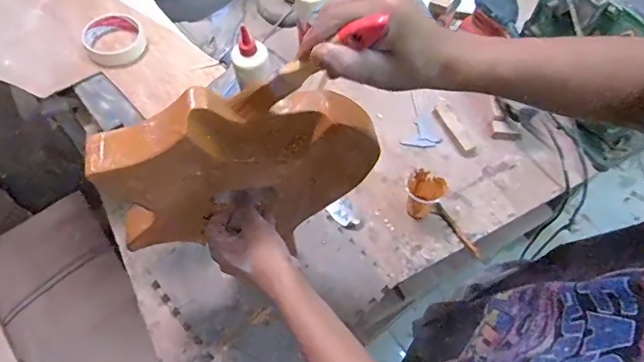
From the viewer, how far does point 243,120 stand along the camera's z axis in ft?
1.442

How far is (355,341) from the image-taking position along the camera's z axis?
488 mm

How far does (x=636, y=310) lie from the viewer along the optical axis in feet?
0.973

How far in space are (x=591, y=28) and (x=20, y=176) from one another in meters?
1.385

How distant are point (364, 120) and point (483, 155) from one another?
0.491 m

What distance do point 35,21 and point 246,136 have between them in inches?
20.06

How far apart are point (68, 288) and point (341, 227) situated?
2.639ft

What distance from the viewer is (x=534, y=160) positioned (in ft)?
2.956

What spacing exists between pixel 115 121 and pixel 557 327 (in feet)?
1.911

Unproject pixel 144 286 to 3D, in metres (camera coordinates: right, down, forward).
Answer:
(-0.297, 0.177, 0.775)

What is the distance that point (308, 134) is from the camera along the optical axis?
1.546 feet

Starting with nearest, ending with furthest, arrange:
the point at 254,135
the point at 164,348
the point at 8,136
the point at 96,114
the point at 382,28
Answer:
the point at 382,28 → the point at 254,135 → the point at 96,114 → the point at 164,348 → the point at 8,136

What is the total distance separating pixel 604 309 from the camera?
327 mm

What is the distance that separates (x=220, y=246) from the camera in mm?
526

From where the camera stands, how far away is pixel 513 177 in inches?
35.13

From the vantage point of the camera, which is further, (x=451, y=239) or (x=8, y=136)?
(x=8, y=136)

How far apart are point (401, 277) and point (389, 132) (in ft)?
0.963

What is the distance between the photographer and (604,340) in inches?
12.12

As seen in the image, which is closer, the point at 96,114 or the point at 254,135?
the point at 254,135

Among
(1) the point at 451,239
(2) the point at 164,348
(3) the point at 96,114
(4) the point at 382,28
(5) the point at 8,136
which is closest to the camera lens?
(4) the point at 382,28

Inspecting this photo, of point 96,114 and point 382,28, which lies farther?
point 96,114

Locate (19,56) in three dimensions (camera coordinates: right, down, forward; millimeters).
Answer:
(-449, -184, 689)

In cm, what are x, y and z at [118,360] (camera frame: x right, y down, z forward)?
(-50.9, 45.1, 116.5)
